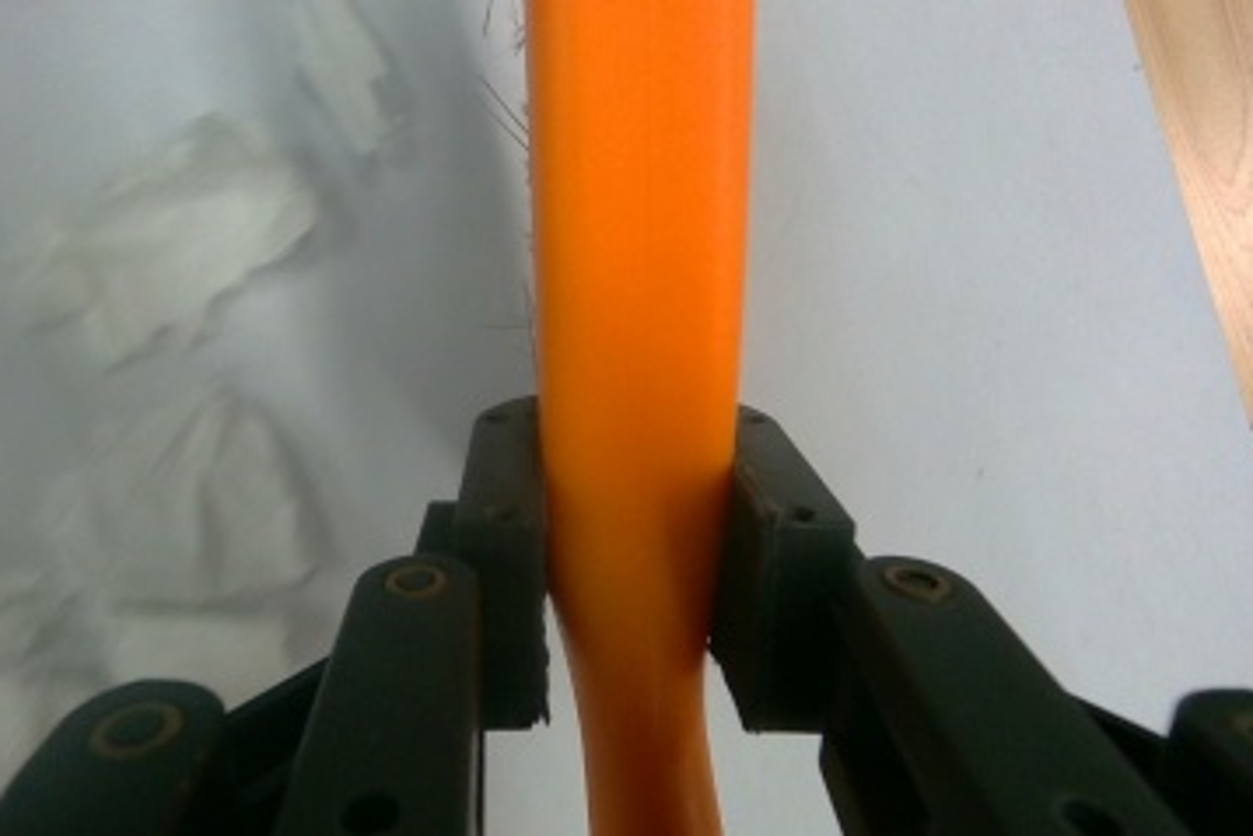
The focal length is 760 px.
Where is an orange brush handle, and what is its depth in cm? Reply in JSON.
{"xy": [638, 71], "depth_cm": 7.3}
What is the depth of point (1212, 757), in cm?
5.5
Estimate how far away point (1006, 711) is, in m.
0.055
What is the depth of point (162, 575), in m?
0.152
